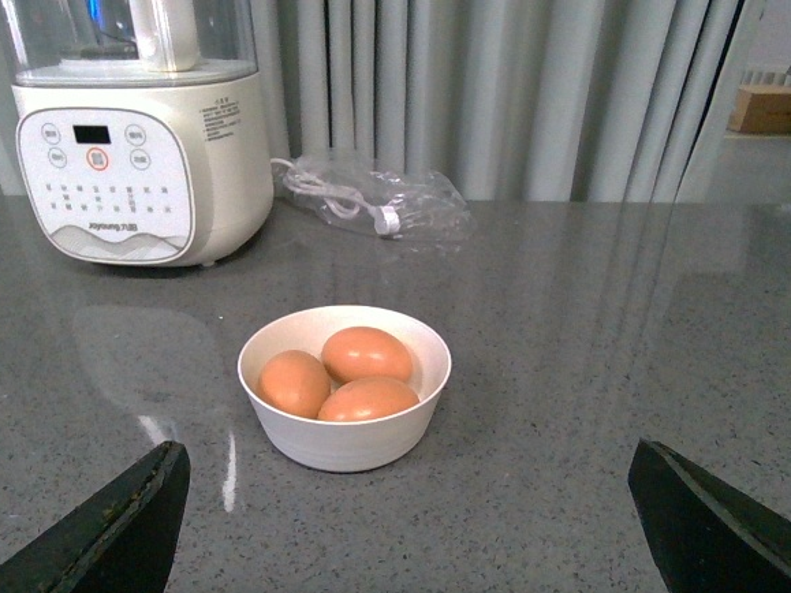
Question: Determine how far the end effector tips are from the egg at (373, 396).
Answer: 0.179 metres

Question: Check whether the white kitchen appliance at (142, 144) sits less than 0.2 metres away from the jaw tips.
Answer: no

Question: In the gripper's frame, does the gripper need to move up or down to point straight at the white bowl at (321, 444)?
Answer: down

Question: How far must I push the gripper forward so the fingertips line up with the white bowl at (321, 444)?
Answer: 0.131 metres

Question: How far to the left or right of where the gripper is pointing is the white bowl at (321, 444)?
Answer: 0.025 metres to the left

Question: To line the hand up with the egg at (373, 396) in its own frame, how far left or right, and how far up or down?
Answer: 0.001 metres to the right and 0.098 metres down

